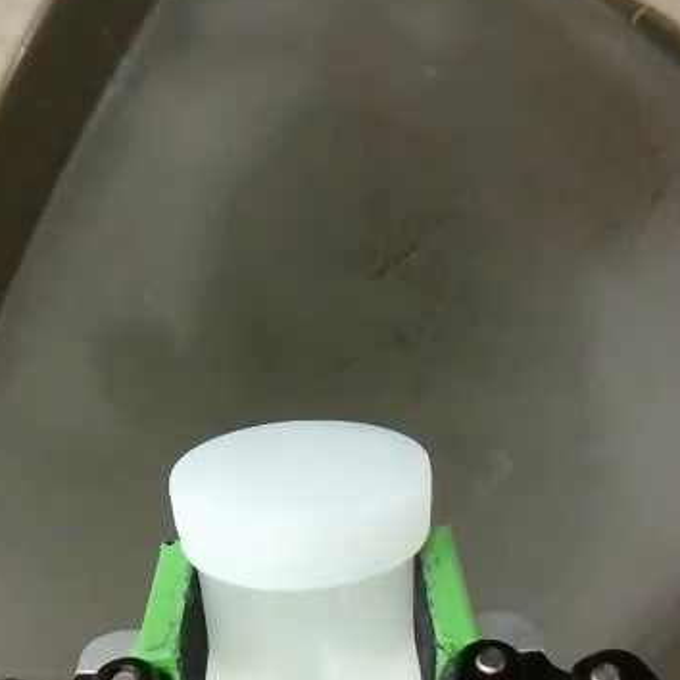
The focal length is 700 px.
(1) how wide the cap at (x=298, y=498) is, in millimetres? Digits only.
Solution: 50
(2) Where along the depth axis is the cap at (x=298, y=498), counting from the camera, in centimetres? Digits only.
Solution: 12.5
